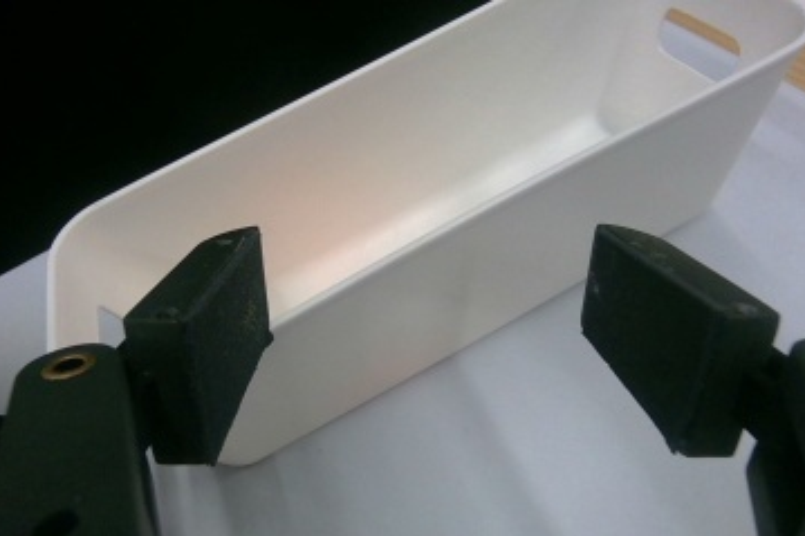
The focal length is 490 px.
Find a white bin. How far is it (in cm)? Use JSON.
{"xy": [427, 185], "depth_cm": 26.5}
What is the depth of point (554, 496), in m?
0.19
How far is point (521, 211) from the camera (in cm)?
16.0
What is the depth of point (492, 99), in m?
0.24
